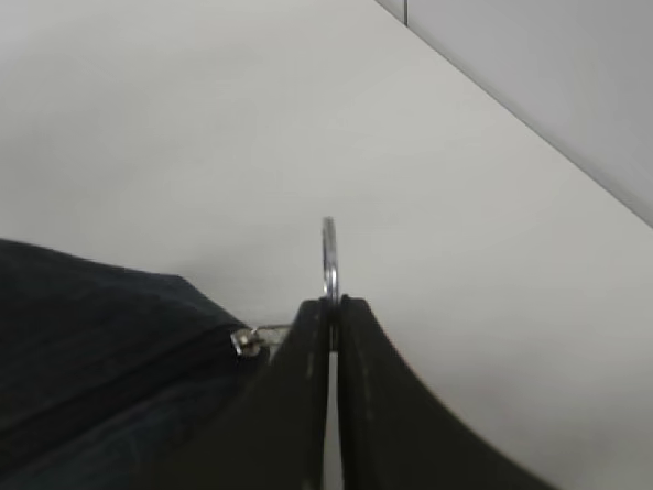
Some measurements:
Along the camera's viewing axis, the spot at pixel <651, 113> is 0.264 m out.
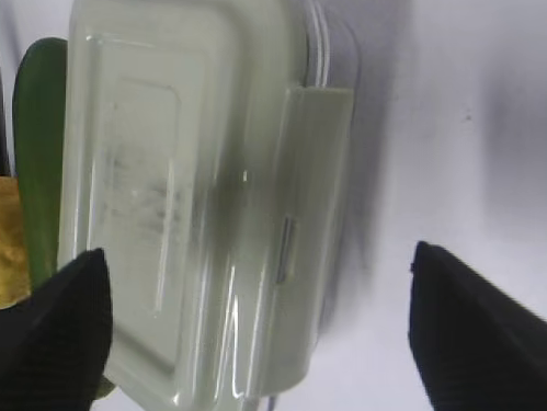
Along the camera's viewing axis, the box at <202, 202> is 0.141 m out.
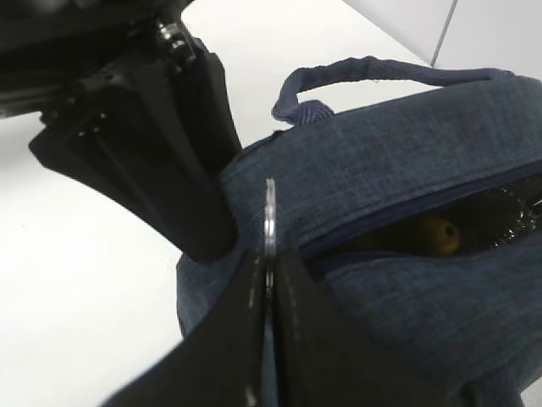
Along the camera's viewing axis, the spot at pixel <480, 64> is 0.491 m out.
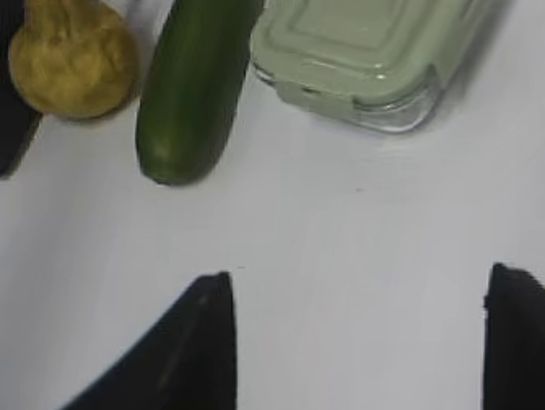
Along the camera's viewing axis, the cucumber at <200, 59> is 0.447 m out.
